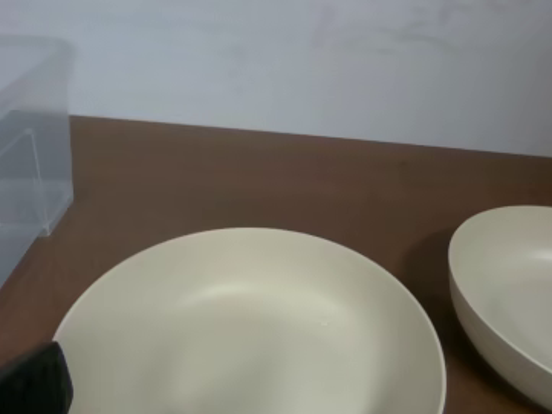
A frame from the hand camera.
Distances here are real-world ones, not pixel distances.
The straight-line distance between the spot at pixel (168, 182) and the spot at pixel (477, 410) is 13.4 inches.
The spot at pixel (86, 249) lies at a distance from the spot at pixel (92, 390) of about 6.2 inches.
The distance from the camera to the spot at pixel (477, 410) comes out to 11.4 inches.
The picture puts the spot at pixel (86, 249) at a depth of 15.8 inches.
